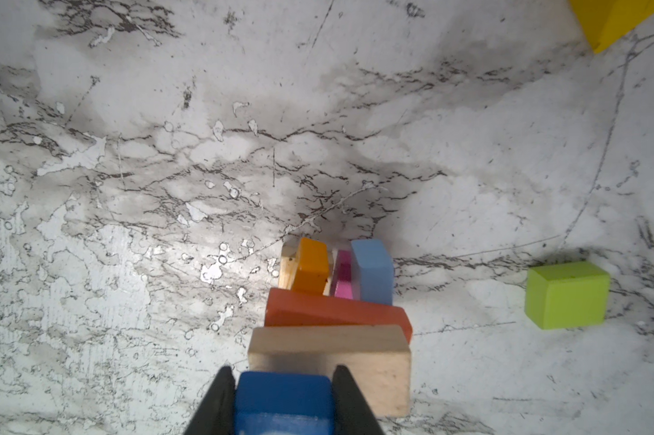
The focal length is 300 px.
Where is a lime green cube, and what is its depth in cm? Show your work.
Pixel: (567, 294)
Endpoints: (564, 263), (570, 327)
Apparent span = sqrt((570 - 564)^2 + (327 - 263)^2) = 64 px
Real span ≈ 3.3 cm
Depth = focal length * real span / apparent span = 300 * 3.3 / 64 = 15.5 cm
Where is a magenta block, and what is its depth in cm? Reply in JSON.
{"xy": [345, 275], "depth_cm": 16.2}
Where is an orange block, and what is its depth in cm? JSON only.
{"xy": [312, 264], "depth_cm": 13.5}
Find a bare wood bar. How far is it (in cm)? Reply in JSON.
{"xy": [375, 363], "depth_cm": 10.8}
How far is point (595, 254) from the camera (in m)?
0.17
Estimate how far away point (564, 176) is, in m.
0.15
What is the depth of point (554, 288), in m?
0.16
